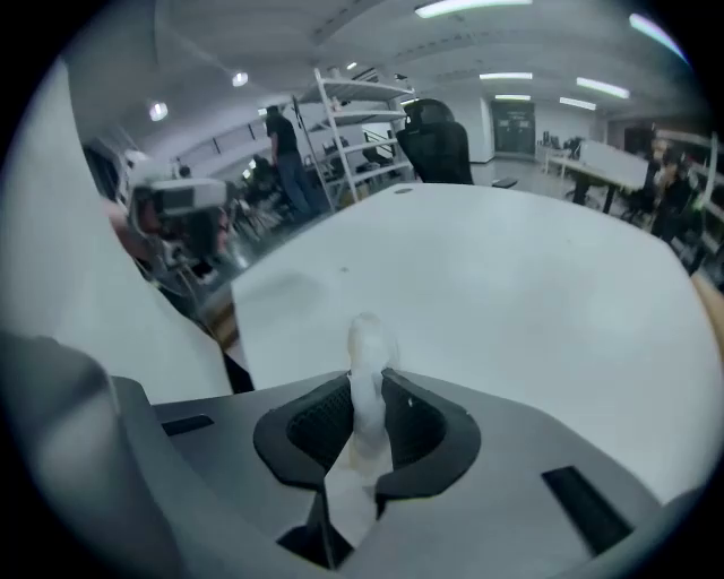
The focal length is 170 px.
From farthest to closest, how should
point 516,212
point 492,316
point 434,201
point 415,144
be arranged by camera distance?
point 415,144
point 434,201
point 516,212
point 492,316

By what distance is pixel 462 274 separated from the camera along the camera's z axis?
174mm

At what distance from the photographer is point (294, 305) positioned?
7.83 inches

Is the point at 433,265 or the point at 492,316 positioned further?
the point at 433,265

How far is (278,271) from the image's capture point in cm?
27.2

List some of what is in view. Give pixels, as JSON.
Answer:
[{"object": "tissue", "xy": [365, 351]}]

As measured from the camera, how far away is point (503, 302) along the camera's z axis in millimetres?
135

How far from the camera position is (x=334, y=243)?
0.985ft

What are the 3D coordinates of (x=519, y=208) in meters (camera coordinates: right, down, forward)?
(0.314, -0.167, 0.270)

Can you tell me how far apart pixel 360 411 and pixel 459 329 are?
0.098m

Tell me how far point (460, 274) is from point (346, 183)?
2.152 m

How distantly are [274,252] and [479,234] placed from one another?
0.395 meters

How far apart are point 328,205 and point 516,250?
267.9cm

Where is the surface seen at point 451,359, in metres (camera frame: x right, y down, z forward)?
(0.060, 0.052, 0.114)

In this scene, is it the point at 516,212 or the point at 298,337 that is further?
the point at 516,212

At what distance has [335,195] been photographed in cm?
216.9

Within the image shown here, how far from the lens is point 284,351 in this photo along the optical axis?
0.500ft

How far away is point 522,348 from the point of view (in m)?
0.101
